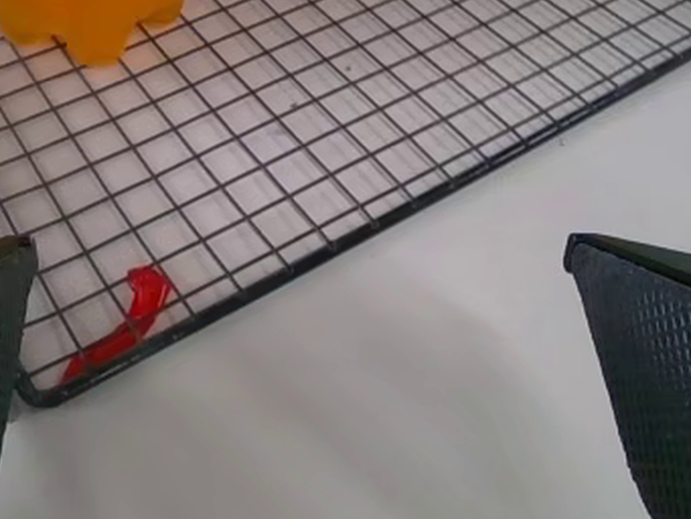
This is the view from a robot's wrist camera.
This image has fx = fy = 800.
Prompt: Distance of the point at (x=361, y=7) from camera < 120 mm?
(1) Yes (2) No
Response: 2

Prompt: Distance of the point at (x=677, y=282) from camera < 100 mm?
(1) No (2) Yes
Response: 2

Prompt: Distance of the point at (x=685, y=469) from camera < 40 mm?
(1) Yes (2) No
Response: 2

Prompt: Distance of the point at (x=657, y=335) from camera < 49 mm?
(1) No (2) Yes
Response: 1

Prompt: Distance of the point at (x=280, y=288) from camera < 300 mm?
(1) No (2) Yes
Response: 2

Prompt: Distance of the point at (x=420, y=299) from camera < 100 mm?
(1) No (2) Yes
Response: 1

